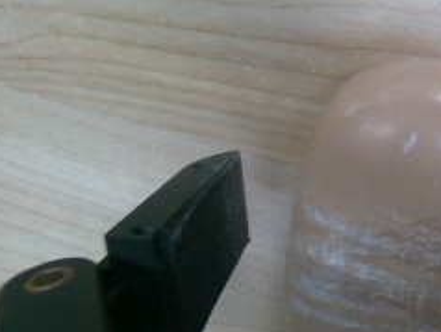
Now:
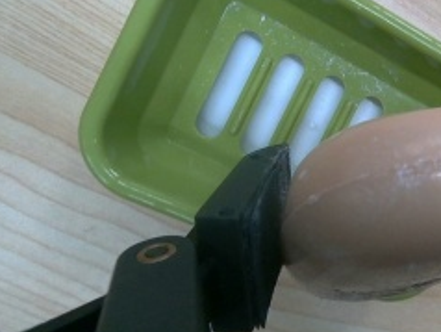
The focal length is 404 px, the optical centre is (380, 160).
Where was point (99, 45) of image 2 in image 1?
out of view
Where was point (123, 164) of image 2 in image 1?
out of view
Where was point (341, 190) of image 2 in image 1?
moved
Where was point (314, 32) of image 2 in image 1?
out of view
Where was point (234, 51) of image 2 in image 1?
out of view
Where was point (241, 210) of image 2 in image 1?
on the gripper
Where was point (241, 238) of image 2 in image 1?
on the gripper
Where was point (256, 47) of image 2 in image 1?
out of view
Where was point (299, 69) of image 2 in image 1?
out of view
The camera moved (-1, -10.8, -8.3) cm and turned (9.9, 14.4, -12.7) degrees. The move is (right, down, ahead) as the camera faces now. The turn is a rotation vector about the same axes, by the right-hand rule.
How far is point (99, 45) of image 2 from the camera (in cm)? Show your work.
In image 1: out of view, so can't triangulate
Estimated depth ≈ 14.9 cm
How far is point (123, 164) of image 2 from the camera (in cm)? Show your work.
In image 1: out of view, so can't triangulate
Estimated depth ≈ 12.6 cm
